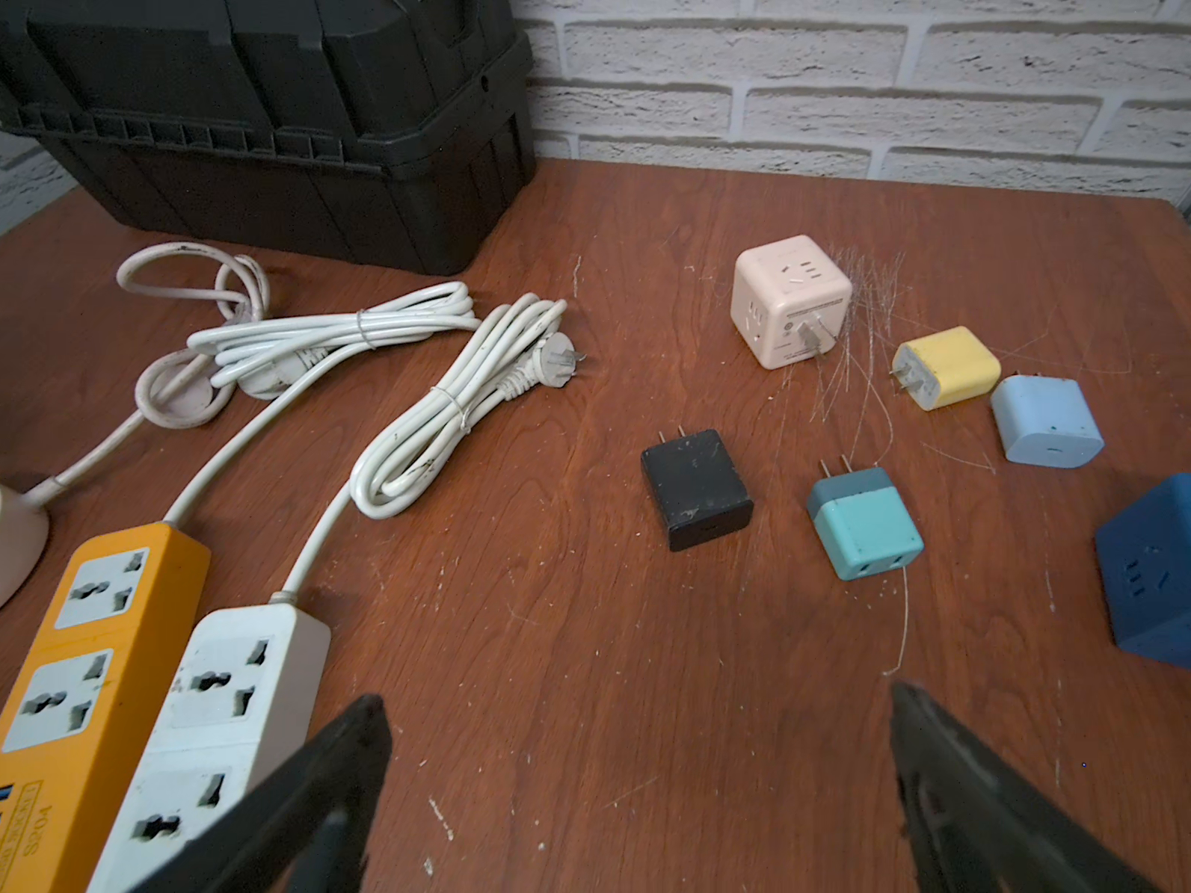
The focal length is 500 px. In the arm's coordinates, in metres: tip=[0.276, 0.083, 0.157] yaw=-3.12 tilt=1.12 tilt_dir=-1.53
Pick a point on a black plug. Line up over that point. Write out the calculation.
Black plug: at (697, 490)
Going straight down, the gripper lands at: (660, 797)
Offset right in the picture ≈ 0.021 m
Offset up in the picture ≈ 0.125 m
Picture right, in the arm's axes = (cos(yaw), sin(yaw)) = (cos(-3.12), sin(-3.12)) = (-1.000, -0.022)
Picture up, in the arm's axes = (-sin(yaw), cos(yaw)) = (0.022, -1.000)
Move = offset right × picture right + offset up × picture up = 0.021 × (-1.000, -0.022) + 0.125 × (0.022, -1.000) = (-0.018, -0.125) m
Goal = tip + move = (0.276, 0.083) + (-0.018, -0.125) = (0.258, -0.042) m
Length of the move = √((-0.018)² + (-0.125)²) = 0.126 m
Lined up before the move (within 0.02 m)? 0.126 ≥ 0.02, so no
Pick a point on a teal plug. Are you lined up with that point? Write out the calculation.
Teal plug: at (866, 522)
Going straight down, the gripper lands at: (660, 797)
Offset right in the picture ≈ 0.106 m
Offset up in the picture ≈ 0.109 m
Picture right, in the arm's axes = (cos(yaw), sin(yaw)) = (cos(-3.12), sin(-3.12)) = (-1.000, -0.022)
Picture up, in the arm's axes = (-sin(yaw), cos(yaw)) = (0.022, -1.000)
Move = offset right × picture right + offset up × picture up = 0.106 × (-1.000, -0.022) + 0.109 × (0.022, -1.000) = (-0.104, -0.111) m
Goal = tip + move = (0.276, 0.083) + (-0.104, -0.111) = (0.172, -0.028) m
Length of the move = √((-0.104)² + (-0.111)²) = 0.152 m
Lined up (within 0.02 m)? 0.152 ≥ 0.02, so no
